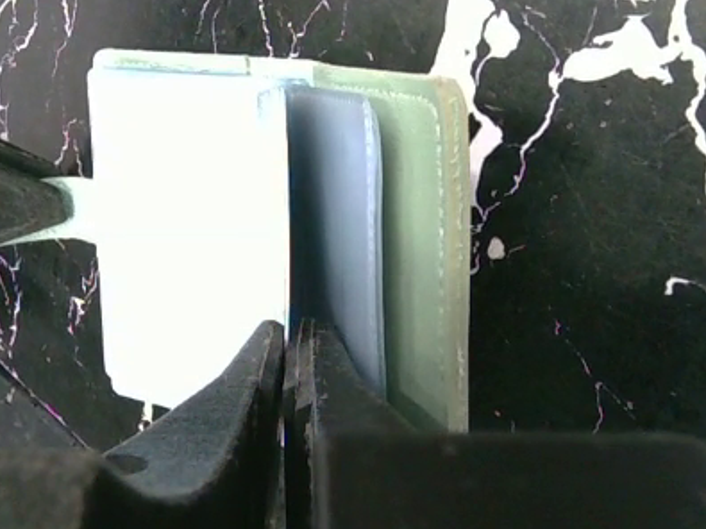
Q: Tell me the distance from the viewpoint to the point at <533, 142>. Give it in m. Number only.
A: 0.140
Q: As seen in the photo, which lies farther from the camera: the point at <356, 61> or the point at <40, 385>?
A: point at <40, 385>
Q: Depth reading at the point at <451, 140> (m)? Number only.
A: 0.127
Q: between the point at <208, 243> and the point at <338, 226> which is further from camera
A: point at <208, 243>
Q: So how far away from us is the point at <399, 311> in this picture (m)? Number only.
A: 0.143
